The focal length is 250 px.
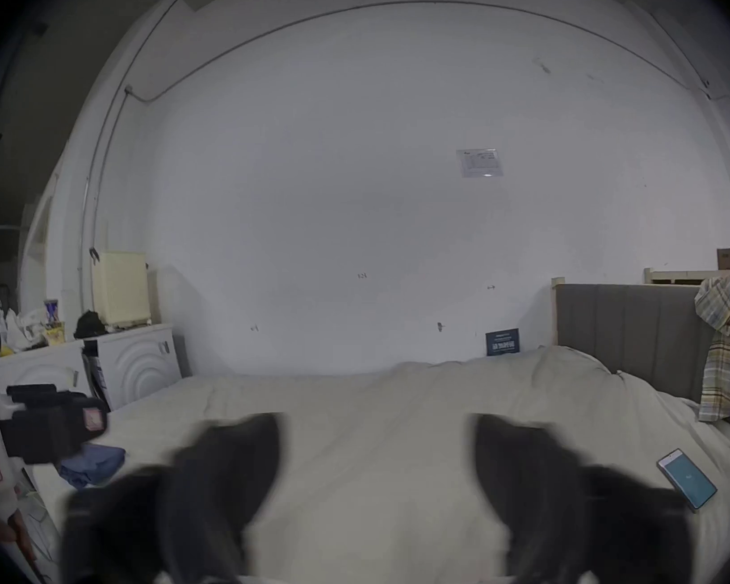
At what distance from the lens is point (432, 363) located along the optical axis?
45.54 inches

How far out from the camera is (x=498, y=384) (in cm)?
75.2

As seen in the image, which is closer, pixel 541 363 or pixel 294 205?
pixel 541 363

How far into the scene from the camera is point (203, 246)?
1387 mm

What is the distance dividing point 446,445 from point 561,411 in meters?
0.32

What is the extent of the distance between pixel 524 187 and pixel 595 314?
2.441 ft

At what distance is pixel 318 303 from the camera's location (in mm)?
1256

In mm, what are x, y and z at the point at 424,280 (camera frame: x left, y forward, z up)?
(-278, 1170, 54)

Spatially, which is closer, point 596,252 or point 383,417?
point 383,417

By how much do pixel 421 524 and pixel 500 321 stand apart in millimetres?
1019

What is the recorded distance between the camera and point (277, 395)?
3.078ft

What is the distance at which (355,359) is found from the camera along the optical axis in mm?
1222

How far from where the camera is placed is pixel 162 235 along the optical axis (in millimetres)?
1463

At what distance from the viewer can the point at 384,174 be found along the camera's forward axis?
1191mm

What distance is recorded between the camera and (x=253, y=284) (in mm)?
1323

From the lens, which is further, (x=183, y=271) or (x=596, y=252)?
(x=183, y=271)

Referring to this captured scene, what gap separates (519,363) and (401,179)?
100.5cm

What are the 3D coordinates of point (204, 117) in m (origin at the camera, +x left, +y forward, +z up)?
(1.249, 1.406, 1.353)

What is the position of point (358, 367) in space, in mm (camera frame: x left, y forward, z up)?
(31, 1219, -371)

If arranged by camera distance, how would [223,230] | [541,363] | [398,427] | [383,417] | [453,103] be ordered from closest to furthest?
[398,427], [383,417], [541,363], [453,103], [223,230]

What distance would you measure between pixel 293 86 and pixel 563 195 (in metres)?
1.76

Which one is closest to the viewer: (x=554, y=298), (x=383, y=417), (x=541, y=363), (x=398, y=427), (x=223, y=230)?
(x=398, y=427)

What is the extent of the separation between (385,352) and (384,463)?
28.81 inches
